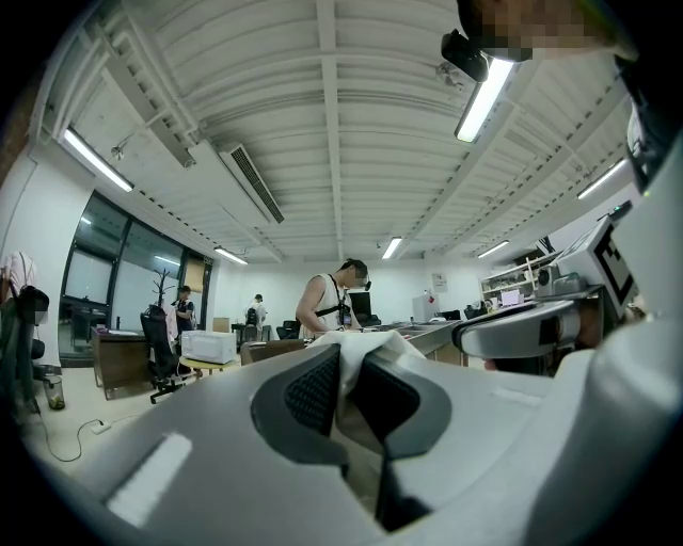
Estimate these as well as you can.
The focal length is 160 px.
What depth would a depth sensor at the camera report for the spot at pixel [338, 369] (centimeters)?

9.5

What's the range from the camera to the spot at pixel [351, 410] (centimeters)?

9.3

Depth to the spot at pixel [371, 340], please. Report lengths in centimeters.

9.5

Can you tell how far the spot at pixel [414, 379] is from the camera (centimeters)?

6.4

I need to know which is nearer the camera, the spot at pixel [380, 343] or the spot at pixel [410, 386].

spot at pixel [410, 386]

Guess how far the spot at pixel [366, 352] is from the lens. Report lengths in centimeters.

9.0

